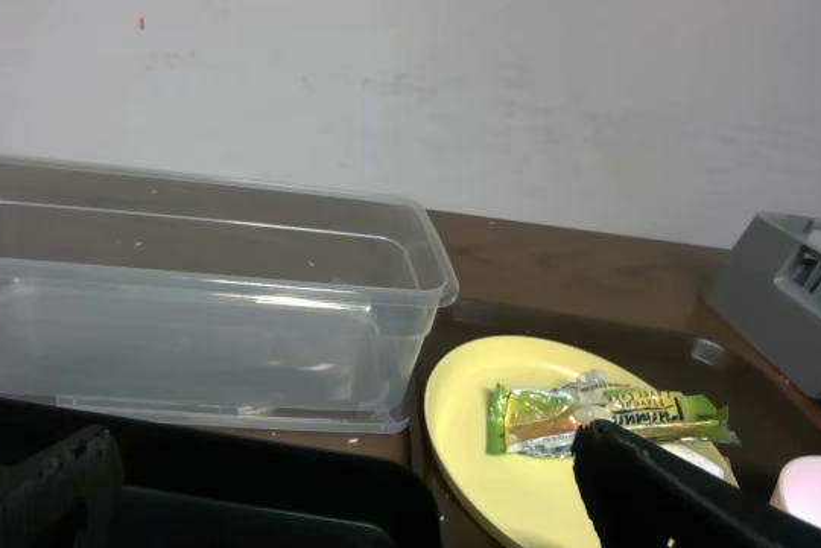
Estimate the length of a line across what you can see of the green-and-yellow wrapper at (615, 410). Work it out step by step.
Physical size ≈ 13.4 cm
Edges: (487, 421), (710, 402)
Size in the image = sqrt((710 - 487)^2 + (421 - 402)^2) = 224 px
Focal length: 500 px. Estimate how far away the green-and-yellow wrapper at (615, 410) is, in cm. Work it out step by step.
Depth = focal length * physical size / size in the image = 500 * 13.4 / 224 = 29.9 cm
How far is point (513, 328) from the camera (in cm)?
41.8
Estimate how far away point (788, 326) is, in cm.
42.7
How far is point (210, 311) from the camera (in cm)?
25.9
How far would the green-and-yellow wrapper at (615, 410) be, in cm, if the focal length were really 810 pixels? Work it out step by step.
Depth = focal length * physical size / size in the image = 810 * 13.4 / 224 = 48.5 cm
